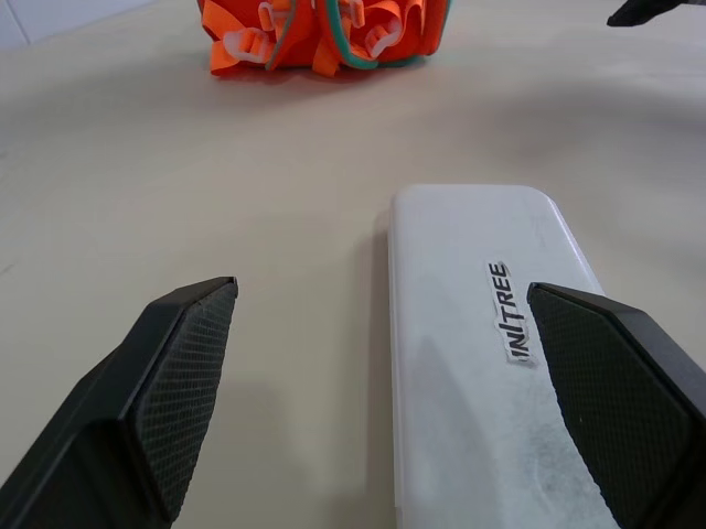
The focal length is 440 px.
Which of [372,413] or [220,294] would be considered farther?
[372,413]

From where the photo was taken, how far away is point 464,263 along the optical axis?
0.162 metres

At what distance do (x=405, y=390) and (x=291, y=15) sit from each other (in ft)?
0.989

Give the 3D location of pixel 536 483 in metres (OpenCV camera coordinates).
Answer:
(0.045, 0.054, 0.106)

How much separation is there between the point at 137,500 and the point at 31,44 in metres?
0.619

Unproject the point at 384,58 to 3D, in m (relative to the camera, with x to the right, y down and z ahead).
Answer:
(0.026, -0.176, 0.366)

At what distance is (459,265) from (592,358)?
0.087 m

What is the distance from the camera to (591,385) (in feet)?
0.249

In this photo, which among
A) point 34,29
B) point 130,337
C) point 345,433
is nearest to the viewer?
point 130,337

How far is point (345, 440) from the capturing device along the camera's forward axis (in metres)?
0.140

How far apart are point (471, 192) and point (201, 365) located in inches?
5.99

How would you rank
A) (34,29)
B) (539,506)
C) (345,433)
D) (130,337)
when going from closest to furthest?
(130,337), (539,506), (345,433), (34,29)

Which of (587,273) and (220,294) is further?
(587,273)

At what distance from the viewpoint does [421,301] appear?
0.489ft

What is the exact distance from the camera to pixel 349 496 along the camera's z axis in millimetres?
128

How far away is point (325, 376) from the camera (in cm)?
15.7

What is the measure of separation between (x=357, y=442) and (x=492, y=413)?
45mm

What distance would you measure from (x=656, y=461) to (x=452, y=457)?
5.8 cm

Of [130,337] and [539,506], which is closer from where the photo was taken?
[130,337]

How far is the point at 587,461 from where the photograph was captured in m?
0.078

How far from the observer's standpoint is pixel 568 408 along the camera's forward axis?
84 millimetres

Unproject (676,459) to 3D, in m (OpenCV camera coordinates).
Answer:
(0.043, 0.026, 0.057)

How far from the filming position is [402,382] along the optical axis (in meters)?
0.128
